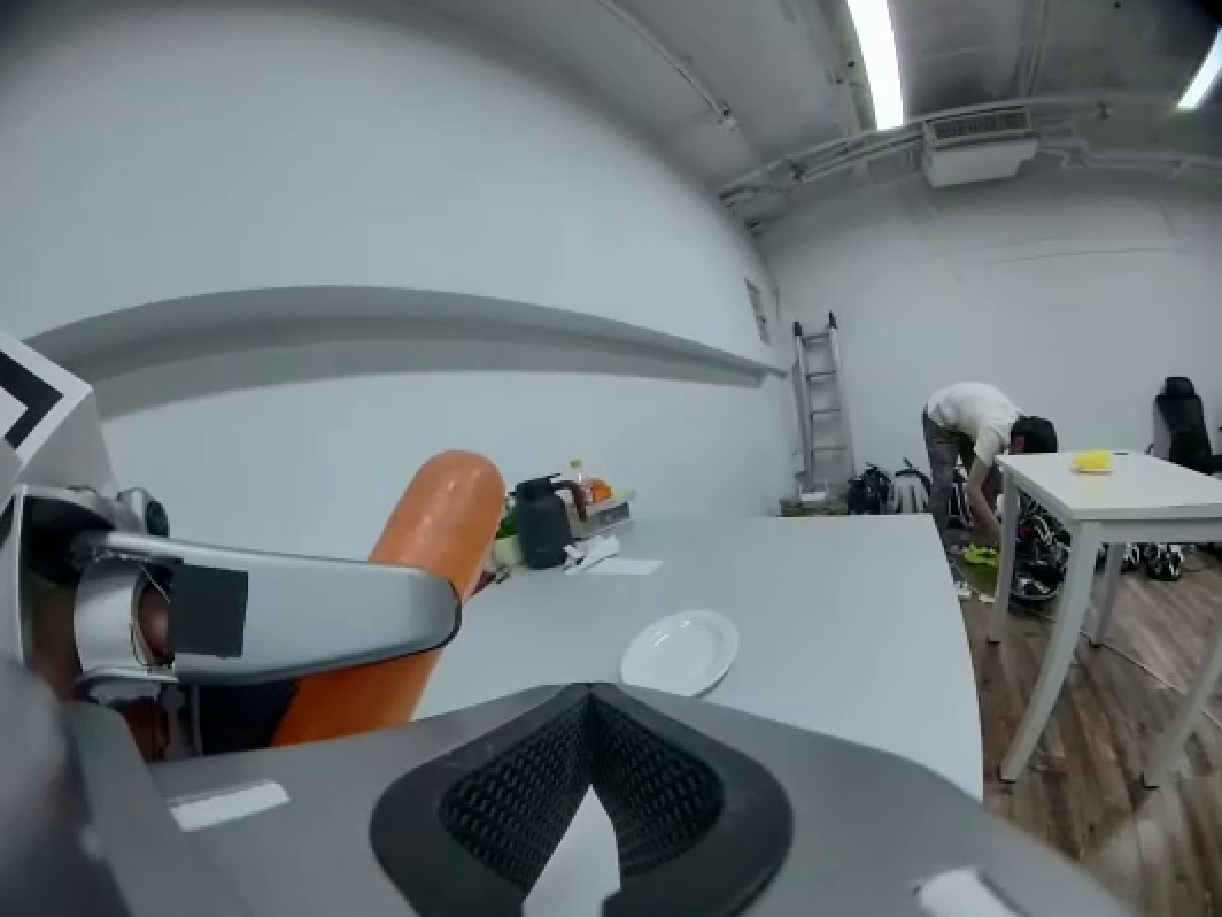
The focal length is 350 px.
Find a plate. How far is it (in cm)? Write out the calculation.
Position in the image: (683, 651)
Edge pixels: (625, 652), (736, 652)
Span in the image = 736 − 625 = 111 px
Actual span ≈ 12.7 cm
Depth = focal length × actual span ÷ span in the image = 350 × 12.7 ÷ 111 = 40.0 cm
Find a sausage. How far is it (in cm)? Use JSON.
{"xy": [423, 532], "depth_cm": 12.7}
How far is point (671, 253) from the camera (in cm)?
152.2
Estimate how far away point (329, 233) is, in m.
0.556
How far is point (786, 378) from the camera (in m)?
2.780
